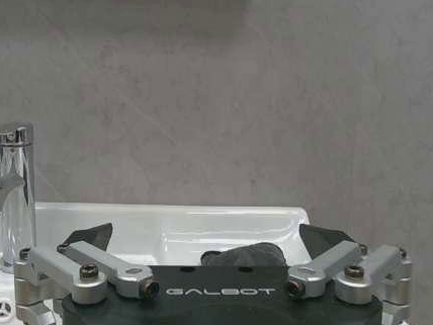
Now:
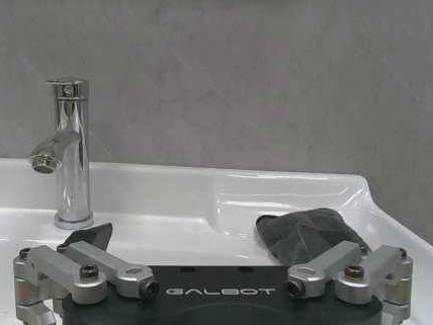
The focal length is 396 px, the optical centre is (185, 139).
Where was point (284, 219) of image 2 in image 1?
[228, 254]
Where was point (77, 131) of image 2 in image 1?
[21, 174]
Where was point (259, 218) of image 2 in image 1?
[203, 254]
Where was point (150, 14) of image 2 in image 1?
[95, 58]
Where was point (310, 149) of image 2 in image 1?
[253, 183]
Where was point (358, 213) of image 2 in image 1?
[297, 245]
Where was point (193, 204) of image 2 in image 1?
[141, 241]
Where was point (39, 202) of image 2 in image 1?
out of view
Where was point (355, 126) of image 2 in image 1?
[295, 160]
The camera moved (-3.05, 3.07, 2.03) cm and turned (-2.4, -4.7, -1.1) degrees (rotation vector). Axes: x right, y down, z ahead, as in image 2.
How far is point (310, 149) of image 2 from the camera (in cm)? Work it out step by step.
Match in image 1: (253, 183)
Lens distortion: small
Without the rotation = (253, 183) rotated by (2.4, 4.7, 1.1) degrees = (286, 169)
Disparity in x = 286 - 310 = -24 px
Pixels from centre = 286 - 185 = 101 px
Depth = (focal length · move right - pixels from centre · move ahead) / disparity = (396 · (-3.05) - 101 · 2.03) / (-24) = (-1207.8 - 205.03) / (-24) = -1412.83 / (-24) = 58.9 cm
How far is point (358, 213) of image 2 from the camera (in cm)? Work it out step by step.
Match in image 1: (297, 245)
Lens distortion: small
Without the rotation = (297, 245) rotated by (2.4, 4.7, 1.1) degrees = (330, 232)
Disparity in x = 330 - 358 = -28 px
Pixels from centre = 330 - 185 = 145 px
Depth = (focal length · move right - pixels from centre · move ahead) / disparity = (396 · (-3.05) - 145 · 2.03) / (-28) = (-1207.8 - 294.35) / (-28) = -1502.15 / (-28) = 53.6 cm
